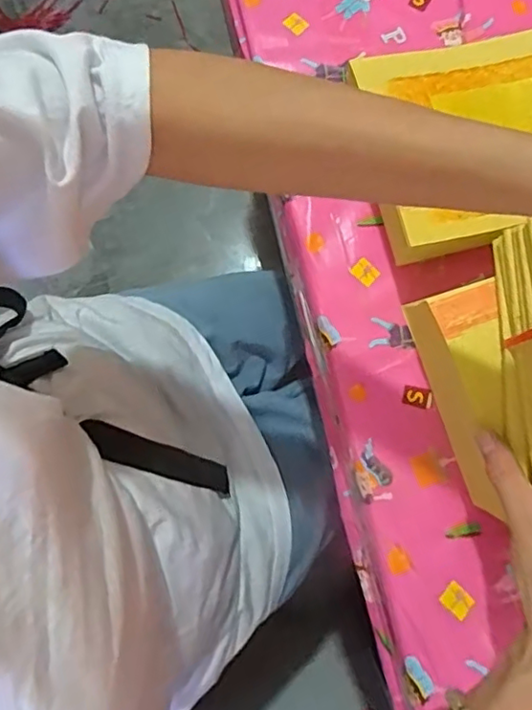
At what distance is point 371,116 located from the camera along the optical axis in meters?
0.226

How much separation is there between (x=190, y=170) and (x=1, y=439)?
143 mm

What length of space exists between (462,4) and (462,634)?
1.735 ft

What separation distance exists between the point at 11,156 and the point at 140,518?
0.292 m

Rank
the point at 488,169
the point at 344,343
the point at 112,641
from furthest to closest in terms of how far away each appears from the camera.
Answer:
the point at 344,343 → the point at 112,641 → the point at 488,169

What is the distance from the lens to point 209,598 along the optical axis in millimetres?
503

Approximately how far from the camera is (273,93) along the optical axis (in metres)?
0.234

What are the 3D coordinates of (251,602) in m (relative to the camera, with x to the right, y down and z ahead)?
(-0.010, 0.216, 0.588)

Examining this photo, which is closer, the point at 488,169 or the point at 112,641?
the point at 488,169

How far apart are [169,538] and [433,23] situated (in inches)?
19.62

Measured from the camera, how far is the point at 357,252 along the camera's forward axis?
0.477 metres

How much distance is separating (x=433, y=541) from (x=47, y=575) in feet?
0.965

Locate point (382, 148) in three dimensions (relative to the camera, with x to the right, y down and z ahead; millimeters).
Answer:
(49, -87, 226)

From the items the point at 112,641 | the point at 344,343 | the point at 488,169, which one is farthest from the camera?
the point at 344,343

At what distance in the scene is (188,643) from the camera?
48.4 centimetres

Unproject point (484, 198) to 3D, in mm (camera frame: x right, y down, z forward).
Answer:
(93, -67, 232)

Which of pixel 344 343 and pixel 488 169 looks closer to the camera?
pixel 488 169

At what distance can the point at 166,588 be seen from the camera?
461mm

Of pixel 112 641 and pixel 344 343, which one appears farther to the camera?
pixel 344 343

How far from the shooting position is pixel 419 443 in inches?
18.19

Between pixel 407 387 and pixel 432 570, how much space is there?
13.0cm

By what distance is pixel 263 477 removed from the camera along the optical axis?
0.623 meters

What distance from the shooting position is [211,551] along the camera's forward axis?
1.672 ft
